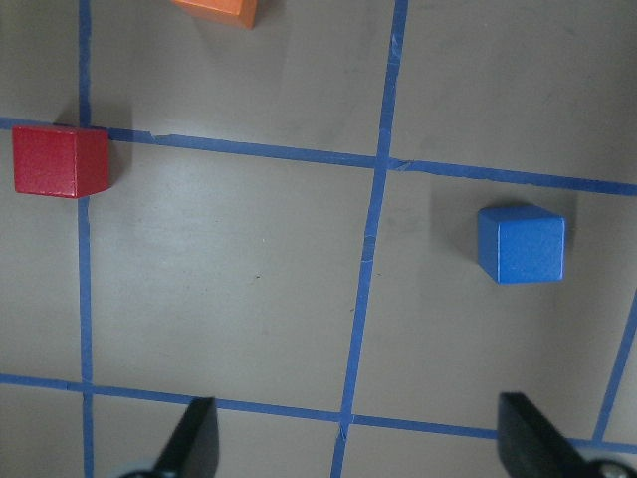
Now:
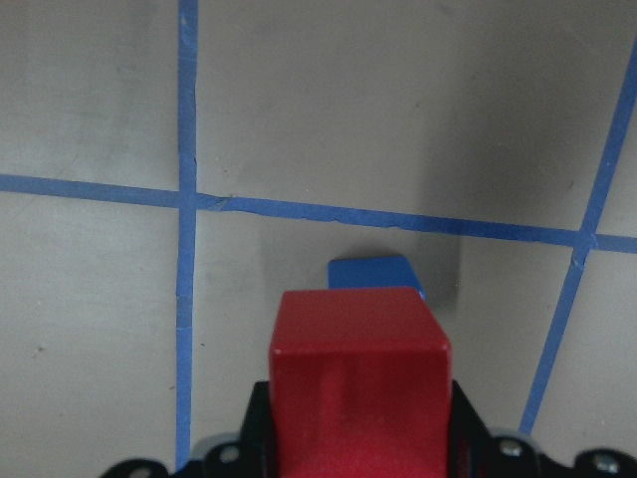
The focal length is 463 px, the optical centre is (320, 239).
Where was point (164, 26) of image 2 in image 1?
[381, 42]
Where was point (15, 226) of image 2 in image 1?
[257, 181]
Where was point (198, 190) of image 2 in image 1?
[390, 155]
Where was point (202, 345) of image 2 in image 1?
[379, 275]
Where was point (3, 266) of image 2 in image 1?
[243, 211]
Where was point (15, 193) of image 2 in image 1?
[261, 157]
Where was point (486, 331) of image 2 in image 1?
[595, 267]
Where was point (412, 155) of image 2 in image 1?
[545, 131]
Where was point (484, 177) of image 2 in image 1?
[596, 147]
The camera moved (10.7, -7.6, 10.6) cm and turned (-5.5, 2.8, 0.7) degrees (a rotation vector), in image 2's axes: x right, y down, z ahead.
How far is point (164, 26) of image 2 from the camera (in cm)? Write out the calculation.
Match in image 1: (381, 42)
Lens distortion: small
Without the rotation = (381, 42) rotated by (5.5, -2.8, -0.7) degrees = (358, -12)
Shift in x = 358 - 164 = 194 px
Pixels from centre = 358 - 320 = 38 px
Depth = (focal length × move right - pixels from centre × move ahead) / shift = (463 × 10.7 - 38 × 10.6) / 194 = (4954.1 - 402.8) / 194 = 4551.3 / 194 = 23.5 cm
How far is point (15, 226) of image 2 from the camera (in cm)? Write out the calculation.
Match in image 1: (257, 181)
Lens distortion: small
Without the rotation = (257, 181) rotated by (5.5, -2.8, -0.7) degrees = (231, 135)
Shift in x = 231 - 15 = 216 px
Pixels from centre = 231 - 320 = -89 px
Depth = (focal length × move right - pixels from centre × move ahead) / shift = (463 × 10.7 - (-89) × 10.6) / 216 = (4954.1 - (-943.4)) / 216 = 5897.5 / 216 = 27.3 cm
